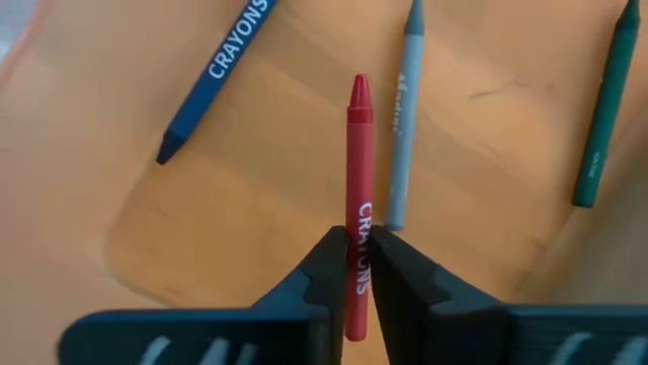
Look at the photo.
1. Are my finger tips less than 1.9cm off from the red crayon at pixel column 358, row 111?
no
